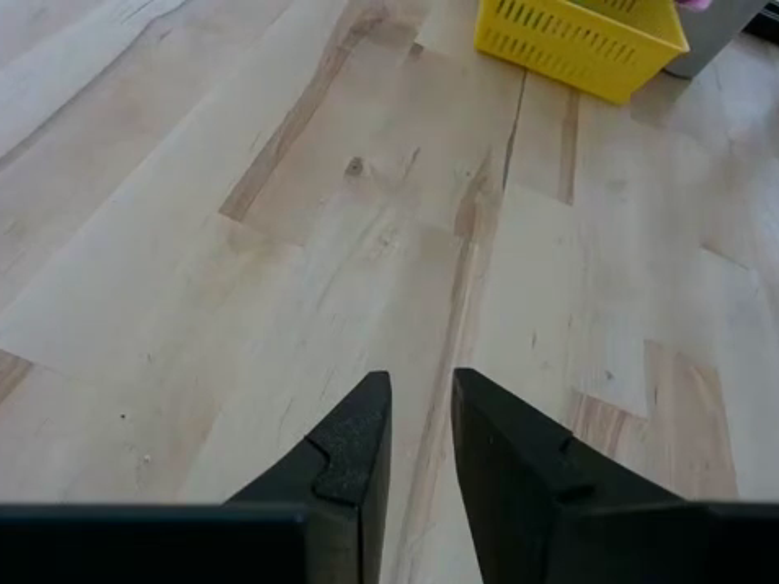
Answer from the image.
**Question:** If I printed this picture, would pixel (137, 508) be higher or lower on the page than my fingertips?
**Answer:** Pixel (137, 508) is lower in the picture.

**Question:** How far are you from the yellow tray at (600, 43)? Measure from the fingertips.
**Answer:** 14.2 inches from the fingertips.

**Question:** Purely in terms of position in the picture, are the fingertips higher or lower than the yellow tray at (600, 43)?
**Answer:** The fingertips are lower in the picture.

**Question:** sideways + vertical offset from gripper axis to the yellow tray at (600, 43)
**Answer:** Shift 5.9 inches right and 3.9 inches up.

